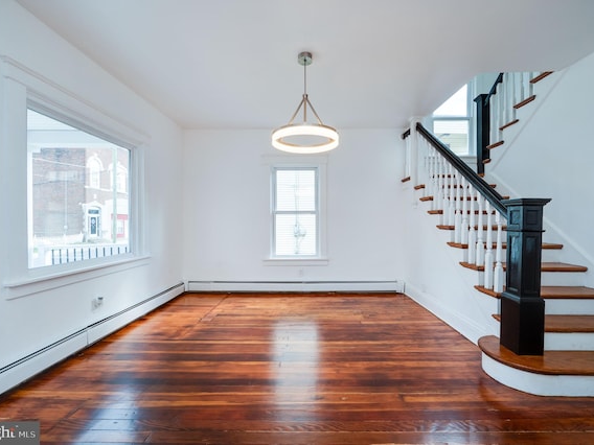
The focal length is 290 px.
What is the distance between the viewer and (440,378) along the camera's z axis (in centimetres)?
195

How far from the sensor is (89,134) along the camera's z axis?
2.71 metres

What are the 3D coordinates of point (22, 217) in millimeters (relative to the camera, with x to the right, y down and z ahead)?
(-1865, -32, 1991)

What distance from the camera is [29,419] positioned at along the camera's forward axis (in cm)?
160

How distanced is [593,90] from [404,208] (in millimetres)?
2322

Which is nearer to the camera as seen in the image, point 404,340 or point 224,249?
point 404,340

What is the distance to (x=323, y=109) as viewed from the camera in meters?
3.64

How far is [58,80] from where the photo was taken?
224 cm

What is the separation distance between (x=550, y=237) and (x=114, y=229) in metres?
4.60

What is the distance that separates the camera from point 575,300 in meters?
2.25

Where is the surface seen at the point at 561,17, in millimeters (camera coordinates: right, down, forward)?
(1873, -1457, 1999)

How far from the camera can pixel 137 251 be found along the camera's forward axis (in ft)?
11.2

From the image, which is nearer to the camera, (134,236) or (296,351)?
(296,351)

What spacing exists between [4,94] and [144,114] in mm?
1664

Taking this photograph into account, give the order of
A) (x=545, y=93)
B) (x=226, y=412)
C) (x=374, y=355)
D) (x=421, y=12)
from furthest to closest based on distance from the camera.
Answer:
(x=545, y=93) > (x=374, y=355) > (x=421, y=12) > (x=226, y=412)

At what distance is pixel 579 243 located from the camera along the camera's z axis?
2629 mm

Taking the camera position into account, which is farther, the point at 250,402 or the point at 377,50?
the point at 377,50

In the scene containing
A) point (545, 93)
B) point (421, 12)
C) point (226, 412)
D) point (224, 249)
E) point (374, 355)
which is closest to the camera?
point (226, 412)

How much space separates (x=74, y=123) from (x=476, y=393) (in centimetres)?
366

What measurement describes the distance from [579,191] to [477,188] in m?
0.97

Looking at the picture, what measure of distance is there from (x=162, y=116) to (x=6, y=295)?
2757 millimetres

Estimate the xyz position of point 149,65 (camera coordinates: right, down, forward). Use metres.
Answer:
(-1.36, -1.45, 2.67)

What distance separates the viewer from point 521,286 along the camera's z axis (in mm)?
1891
